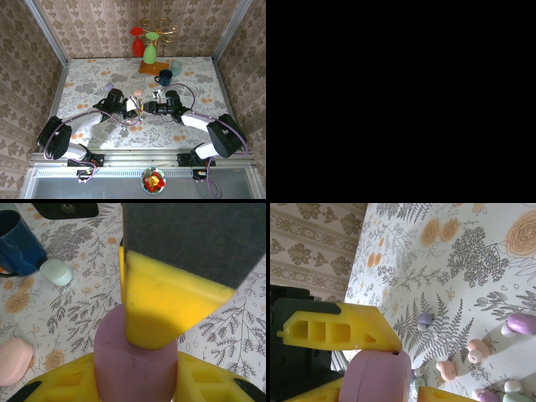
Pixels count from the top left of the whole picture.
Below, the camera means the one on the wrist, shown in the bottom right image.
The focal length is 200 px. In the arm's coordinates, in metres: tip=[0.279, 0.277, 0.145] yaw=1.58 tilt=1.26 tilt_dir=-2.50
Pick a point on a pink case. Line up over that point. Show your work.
Pink case: at (374, 392)
Where the gripper would land: (521, 398)
Offset right in the image ≈ 0.014 m (measured parallel to the ground, though from here the point appears left of the landing spot)
Offset up in the image ≈ 0.000 m
Image right, in the arm's axes = (cos(yaw), sin(yaw)) = (cos(1.58), sin(1.58)) = (-0.009, 1.000)
Image up, in the arm's axes = (-sin(yaw), cos(yaw)) = (-1.000, -0.009)
Move = offset right · image right + offset up · image up = 0.014 · (-0.009, 1.000) + 0.000 · (-1.000, -0.009) = (0.000, 0.014) m
New position = tip + move = (0.279, 0.277) + (0.000, 0.014) = (0.279, 0.291) m
Distance to move = √(0.000² + 0.014²) = 0.014 m
Lined up before the move (within 0.02 m)? 0.014 < 0.02, so yes
